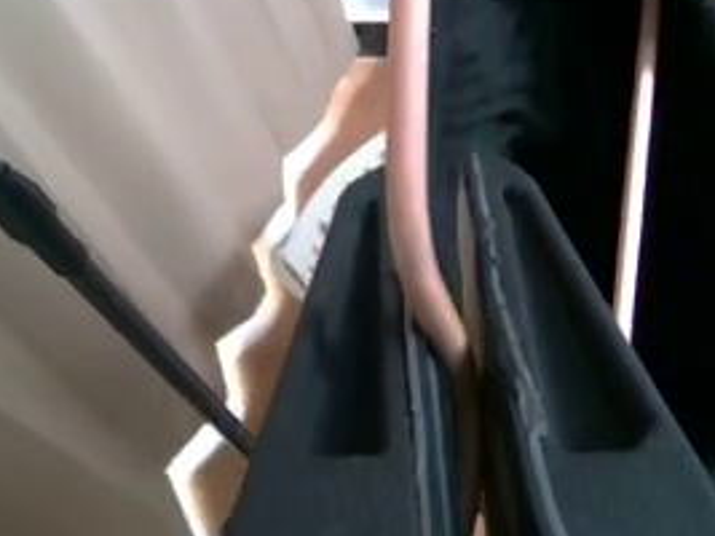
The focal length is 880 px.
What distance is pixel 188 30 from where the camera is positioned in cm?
120.7

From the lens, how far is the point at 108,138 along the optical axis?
1.070 m

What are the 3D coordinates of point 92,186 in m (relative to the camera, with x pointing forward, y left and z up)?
(1.049, 0.319, 0.100)

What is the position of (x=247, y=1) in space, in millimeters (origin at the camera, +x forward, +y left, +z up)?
(1357, 174, 421)

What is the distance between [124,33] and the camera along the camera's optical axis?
1.072 meters

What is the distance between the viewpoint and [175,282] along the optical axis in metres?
1.259

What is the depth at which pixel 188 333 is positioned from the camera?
130.8 cm

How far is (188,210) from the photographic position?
127.0 centimetres

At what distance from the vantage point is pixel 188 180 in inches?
49.53

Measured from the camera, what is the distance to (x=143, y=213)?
116.1 cm

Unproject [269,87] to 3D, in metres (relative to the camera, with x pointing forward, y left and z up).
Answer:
(1.469, 0.151, 0.309)

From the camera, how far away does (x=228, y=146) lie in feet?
4.477
